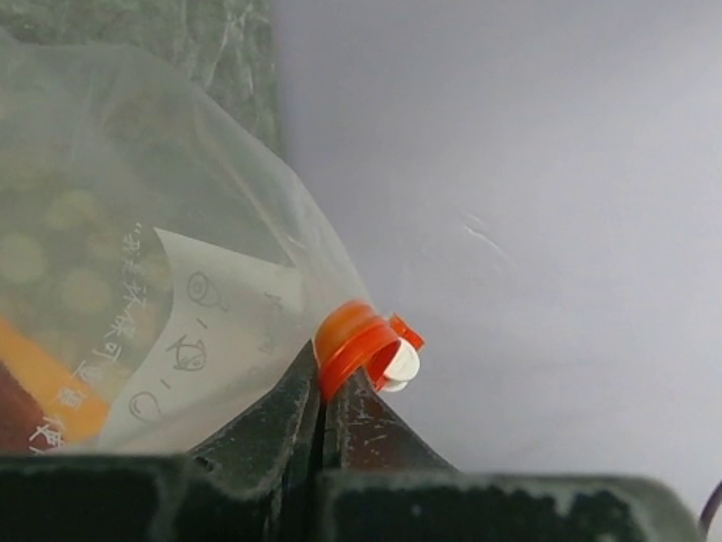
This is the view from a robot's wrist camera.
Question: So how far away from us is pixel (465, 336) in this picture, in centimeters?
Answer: 67.6

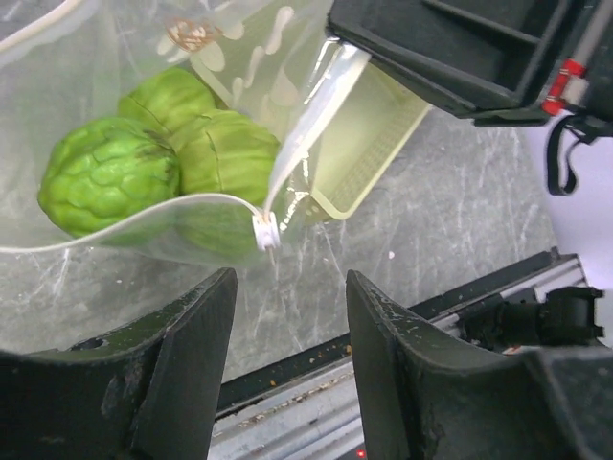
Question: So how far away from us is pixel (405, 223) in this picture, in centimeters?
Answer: 51.9

